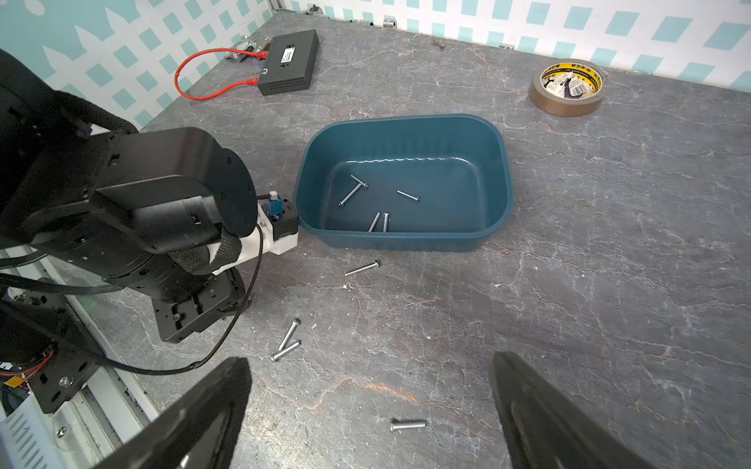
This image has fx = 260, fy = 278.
[INFO] fingertip approach distance the dark teal storage box at (434,157): 33.4 cm
[INFO] lateral correction for the screw at (295,321): left
[INFO] side shift to align with the dark teal storage box at (434,157): right by 9.3 cm
[INFO] TCP to the screw at (295,321) along tool axis: 16.9 cm
